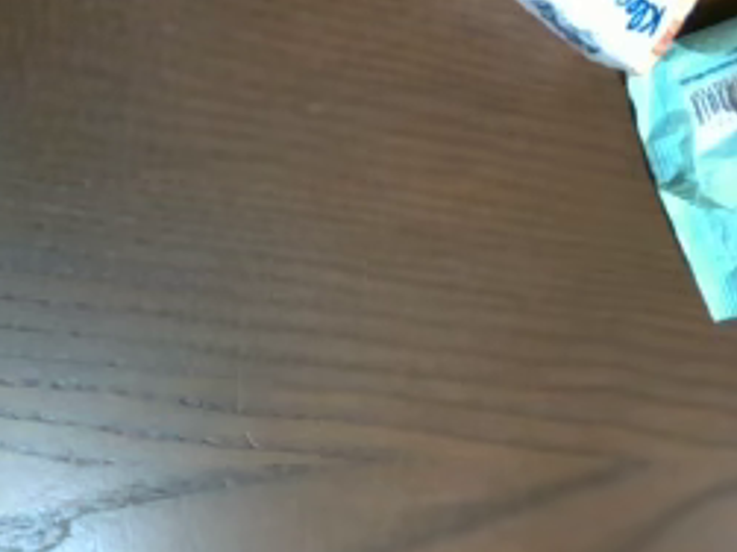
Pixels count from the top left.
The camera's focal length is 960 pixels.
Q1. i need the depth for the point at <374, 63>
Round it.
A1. 24 centimetres

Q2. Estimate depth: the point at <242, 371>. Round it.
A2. 25 centimetres

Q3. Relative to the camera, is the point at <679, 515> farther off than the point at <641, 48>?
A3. Yes

